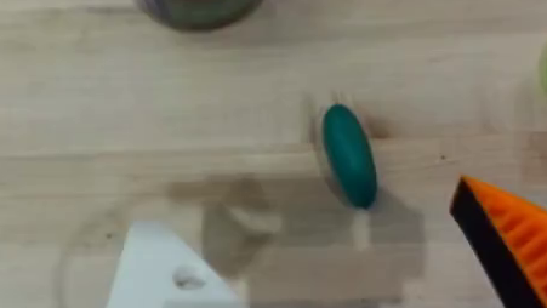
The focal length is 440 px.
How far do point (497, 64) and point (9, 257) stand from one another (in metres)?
0.46

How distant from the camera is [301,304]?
374 millimetres

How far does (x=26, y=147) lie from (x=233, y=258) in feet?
0.69

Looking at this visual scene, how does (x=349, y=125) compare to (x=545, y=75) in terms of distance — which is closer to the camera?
(x=349, y=125)

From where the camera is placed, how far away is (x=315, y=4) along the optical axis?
1.360 ft

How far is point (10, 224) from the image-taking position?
0.37m

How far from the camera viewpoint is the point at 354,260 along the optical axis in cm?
38.1

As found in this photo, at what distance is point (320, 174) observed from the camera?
1.279ft

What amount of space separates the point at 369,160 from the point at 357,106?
59mm

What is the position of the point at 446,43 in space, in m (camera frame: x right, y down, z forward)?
(0.156, -0.099, 0.413)

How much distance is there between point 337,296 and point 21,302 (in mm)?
273

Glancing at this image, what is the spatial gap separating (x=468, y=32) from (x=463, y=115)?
0.08 metres

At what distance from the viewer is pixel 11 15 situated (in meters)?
0.40

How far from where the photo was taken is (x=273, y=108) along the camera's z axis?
39.7cm

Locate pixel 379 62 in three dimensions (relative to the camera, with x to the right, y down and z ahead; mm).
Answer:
(94, -82, 407)

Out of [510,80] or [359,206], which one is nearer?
[359,206]

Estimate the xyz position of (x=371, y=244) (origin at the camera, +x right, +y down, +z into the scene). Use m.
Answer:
(0.084, 0.078, 0.383)

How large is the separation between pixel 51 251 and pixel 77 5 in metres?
0.23

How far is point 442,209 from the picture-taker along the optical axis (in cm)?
39.0

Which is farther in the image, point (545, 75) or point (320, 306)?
point (545, 75)

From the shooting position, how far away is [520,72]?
41.1cm
